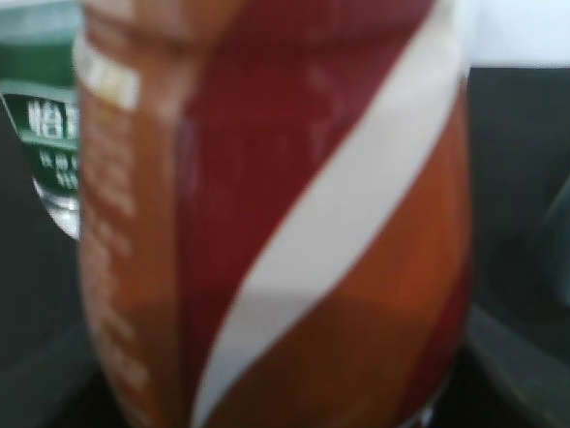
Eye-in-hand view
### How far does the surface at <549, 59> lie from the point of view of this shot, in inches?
11.4in

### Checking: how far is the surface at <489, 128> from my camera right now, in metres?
0.223m

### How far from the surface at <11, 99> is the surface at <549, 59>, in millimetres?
292mm

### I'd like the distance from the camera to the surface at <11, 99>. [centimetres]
12.6cm

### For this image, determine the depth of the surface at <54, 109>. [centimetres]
12.4cm

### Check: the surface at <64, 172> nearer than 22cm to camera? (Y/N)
Y

